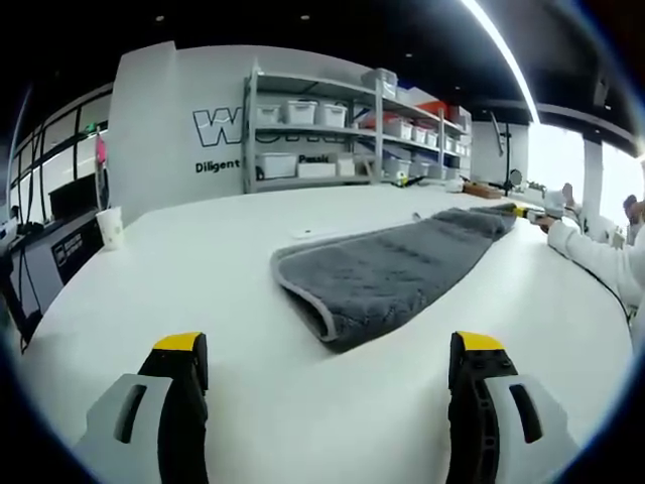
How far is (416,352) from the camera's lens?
0.430ft

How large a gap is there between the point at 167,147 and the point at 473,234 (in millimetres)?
2665

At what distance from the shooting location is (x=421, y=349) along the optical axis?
133 millimetres

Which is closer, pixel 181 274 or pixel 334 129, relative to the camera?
pixel 181 274

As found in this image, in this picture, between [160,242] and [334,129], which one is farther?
[334,129]

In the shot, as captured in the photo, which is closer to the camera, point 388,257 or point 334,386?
point 334,386

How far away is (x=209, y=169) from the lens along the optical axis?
2.09 m

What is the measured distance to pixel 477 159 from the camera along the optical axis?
184.83 inches

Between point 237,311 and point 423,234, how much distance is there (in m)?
0.31

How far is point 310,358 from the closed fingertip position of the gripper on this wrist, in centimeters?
3.2

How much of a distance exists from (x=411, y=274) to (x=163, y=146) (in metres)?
2.62

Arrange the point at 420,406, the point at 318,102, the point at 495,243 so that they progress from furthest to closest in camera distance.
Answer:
the point at 318,102, the point at 495,243, the point at 420,406

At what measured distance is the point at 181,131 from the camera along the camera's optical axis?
174.7 cm

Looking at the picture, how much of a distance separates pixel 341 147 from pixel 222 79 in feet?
6.22

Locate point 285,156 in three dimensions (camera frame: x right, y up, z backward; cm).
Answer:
(-42.6, 90.3, -212.0)

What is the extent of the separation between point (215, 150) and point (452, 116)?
16.798 feet

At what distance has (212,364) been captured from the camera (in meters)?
0.12

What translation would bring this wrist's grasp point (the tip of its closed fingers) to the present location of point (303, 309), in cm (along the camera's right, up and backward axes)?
(-1.7, -0.9, -6.0)

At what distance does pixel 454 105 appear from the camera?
375.1 centimetres

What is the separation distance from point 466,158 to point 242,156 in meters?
4.75

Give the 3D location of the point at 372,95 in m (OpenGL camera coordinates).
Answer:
(0.588, 1.851, -2.194)

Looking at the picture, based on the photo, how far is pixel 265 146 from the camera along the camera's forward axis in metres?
2.33

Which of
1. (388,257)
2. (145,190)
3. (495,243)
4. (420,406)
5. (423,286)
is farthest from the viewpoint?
(145,190)

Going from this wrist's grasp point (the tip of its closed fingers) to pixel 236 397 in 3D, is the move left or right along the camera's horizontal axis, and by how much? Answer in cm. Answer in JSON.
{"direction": "left", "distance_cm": 5.2}

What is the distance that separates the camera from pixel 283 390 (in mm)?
105

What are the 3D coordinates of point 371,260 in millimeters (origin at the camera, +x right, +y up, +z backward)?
(54, -22, -248)

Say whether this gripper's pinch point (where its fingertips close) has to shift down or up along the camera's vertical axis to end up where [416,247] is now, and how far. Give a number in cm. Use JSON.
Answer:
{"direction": "up", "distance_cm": 4.2}
